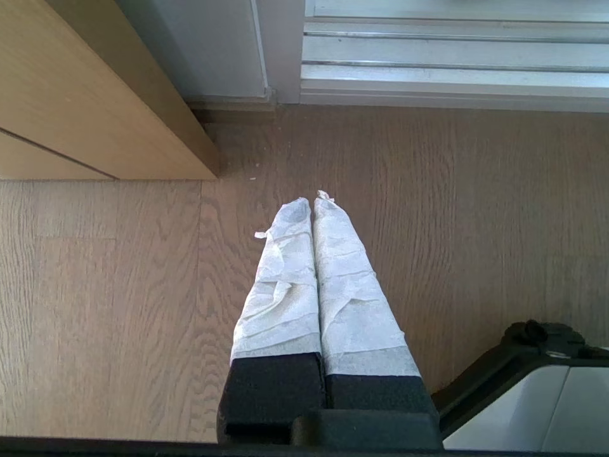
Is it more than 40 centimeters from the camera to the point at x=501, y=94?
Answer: yep
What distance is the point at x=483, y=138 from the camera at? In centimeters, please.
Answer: 65.7 centimeters
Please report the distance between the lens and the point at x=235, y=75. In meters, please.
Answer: 0.511 meters
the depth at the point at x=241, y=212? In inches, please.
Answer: 24.8 inches
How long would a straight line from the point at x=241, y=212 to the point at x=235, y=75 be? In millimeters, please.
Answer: 206 millimeters
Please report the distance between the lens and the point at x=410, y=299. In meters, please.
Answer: 0.639 meters
